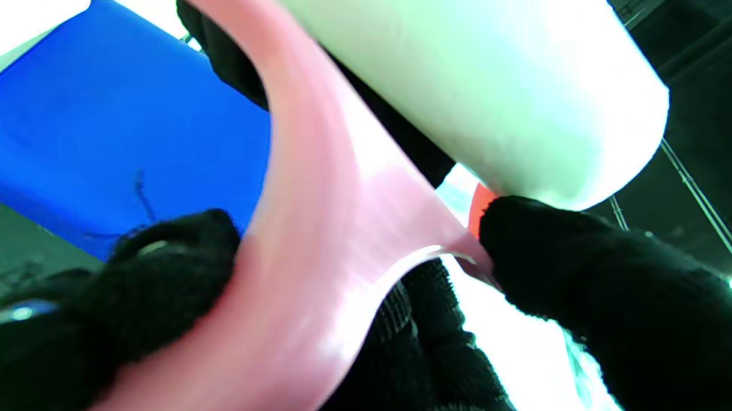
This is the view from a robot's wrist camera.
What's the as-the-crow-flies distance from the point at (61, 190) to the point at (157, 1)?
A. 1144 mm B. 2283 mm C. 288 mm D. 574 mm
C
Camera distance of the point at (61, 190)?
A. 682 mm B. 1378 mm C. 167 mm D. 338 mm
D
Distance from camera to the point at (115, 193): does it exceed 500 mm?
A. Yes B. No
B
